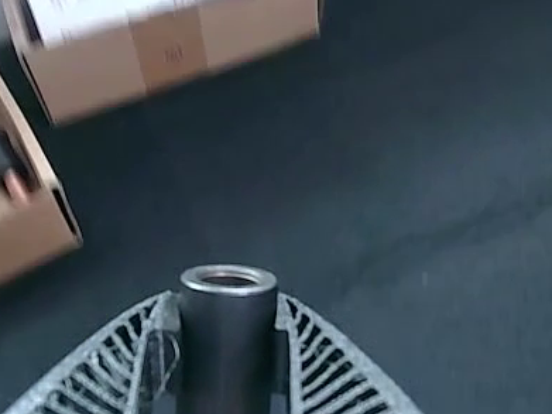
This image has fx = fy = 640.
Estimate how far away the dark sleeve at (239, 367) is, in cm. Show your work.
Physical size ≈ 1.9 cm
Opposite edges: (180, 366), (274, 368)
Apparent size = √((274 − 180)² + (368 − 366)²) = 94 px
Depth = focal length × physical size / apparent size = 640 × 1.9 / 94 = 12.9 cm
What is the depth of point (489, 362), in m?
0.258
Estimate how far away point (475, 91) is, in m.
0.378
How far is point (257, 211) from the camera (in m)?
0.334
